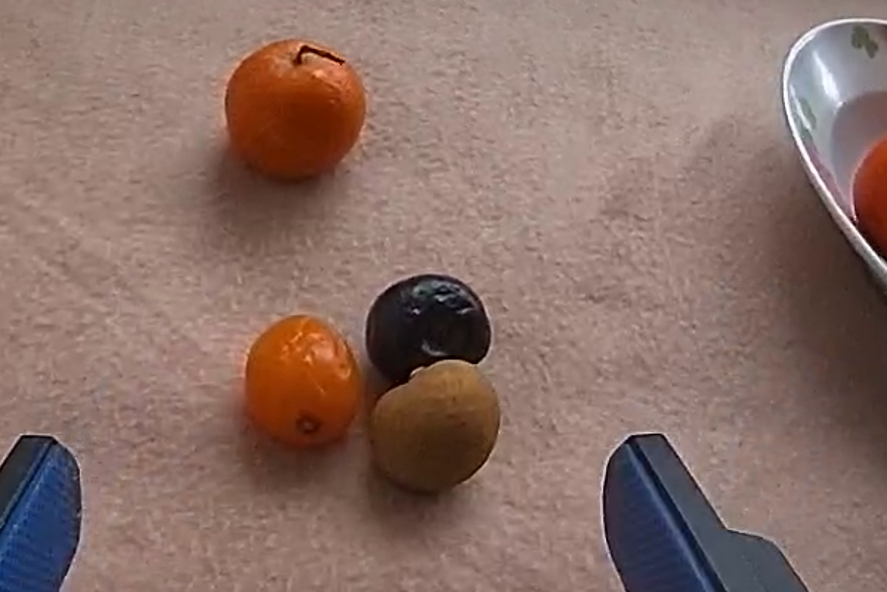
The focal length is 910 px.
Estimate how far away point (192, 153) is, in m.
0.242
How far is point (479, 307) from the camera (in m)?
0.197
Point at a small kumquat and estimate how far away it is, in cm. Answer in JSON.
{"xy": [302, 381], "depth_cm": 18.0}
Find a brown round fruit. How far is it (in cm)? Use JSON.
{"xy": [435, 425], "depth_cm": 17.3}
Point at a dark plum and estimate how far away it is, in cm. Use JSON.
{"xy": [430, 327], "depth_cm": 19.2}
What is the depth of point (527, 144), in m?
0.264
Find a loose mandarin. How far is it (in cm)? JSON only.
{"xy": [294, 107], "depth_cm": 22.7}
